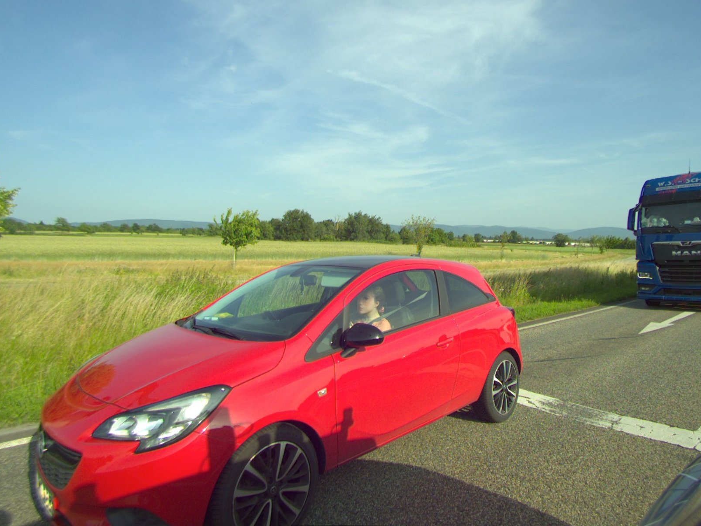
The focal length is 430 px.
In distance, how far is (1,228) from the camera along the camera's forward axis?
1180 centimetres

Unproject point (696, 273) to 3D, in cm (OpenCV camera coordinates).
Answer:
(929, 28, 1185)

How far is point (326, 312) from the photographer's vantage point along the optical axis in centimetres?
456

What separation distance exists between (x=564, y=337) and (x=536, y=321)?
192cm

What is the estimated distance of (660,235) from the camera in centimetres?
1233

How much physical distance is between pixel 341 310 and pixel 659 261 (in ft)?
40.1

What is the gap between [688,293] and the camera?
1191 centimetres

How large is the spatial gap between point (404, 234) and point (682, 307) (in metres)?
27.2

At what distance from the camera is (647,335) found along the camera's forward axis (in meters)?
8.07

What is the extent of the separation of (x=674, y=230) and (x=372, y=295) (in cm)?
1228

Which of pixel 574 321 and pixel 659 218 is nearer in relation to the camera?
pixel 574 321

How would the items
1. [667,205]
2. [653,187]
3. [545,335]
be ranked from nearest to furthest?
[545,335]
[653,187]
[667,205]

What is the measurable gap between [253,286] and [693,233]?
12888 millimetres

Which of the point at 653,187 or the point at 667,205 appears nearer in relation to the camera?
the point at 653,187

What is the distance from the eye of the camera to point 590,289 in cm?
1787

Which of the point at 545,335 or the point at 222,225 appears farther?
the point at 222,225

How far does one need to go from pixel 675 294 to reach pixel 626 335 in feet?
18.4

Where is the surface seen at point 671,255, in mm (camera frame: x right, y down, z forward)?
(8840, -204, 12136)

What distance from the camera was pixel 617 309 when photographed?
12.0 meters

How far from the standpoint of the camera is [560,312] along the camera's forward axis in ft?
37.3

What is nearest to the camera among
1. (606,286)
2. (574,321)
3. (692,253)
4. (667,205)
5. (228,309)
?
(228,309)

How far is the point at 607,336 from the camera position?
788cm

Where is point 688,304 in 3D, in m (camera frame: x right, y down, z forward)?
(9.83, 1.17, 12.87)
